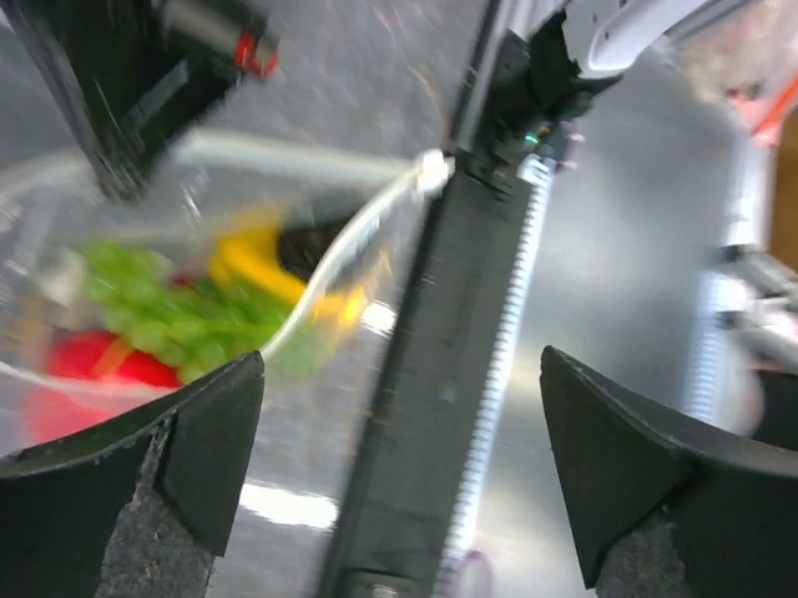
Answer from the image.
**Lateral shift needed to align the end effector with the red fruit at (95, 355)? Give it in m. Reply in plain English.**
About 0.168 m to the left.

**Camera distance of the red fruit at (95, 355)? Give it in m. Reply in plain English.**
Around 0.264 m.

